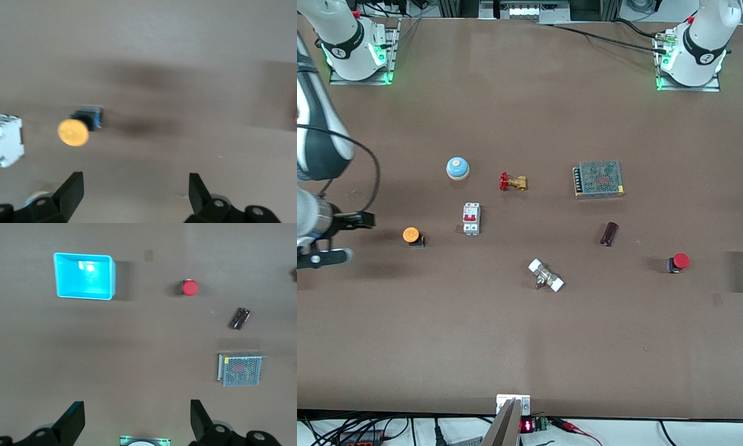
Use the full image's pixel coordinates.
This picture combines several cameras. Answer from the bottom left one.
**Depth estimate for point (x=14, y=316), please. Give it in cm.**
approximately 56.4 cm

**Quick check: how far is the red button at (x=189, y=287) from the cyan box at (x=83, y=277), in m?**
approximately 0.305 m

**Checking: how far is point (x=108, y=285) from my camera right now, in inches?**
approximately 20.5 in

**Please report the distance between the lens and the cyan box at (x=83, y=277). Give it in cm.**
approximately 51.8 cm

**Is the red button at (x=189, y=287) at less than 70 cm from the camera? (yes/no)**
yes

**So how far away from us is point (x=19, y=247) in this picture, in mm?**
approximately 503 mm

